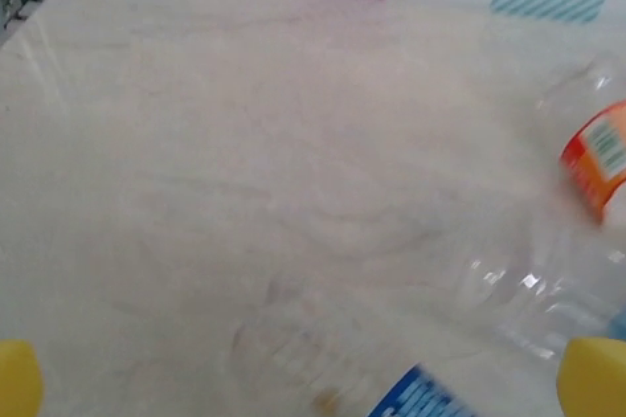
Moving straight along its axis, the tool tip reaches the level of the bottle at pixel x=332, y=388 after 9 centimetres.
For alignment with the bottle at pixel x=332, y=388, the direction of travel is right.
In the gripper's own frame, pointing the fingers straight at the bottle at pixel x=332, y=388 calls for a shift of 2 centimetres to the right and 11 centimetres down.
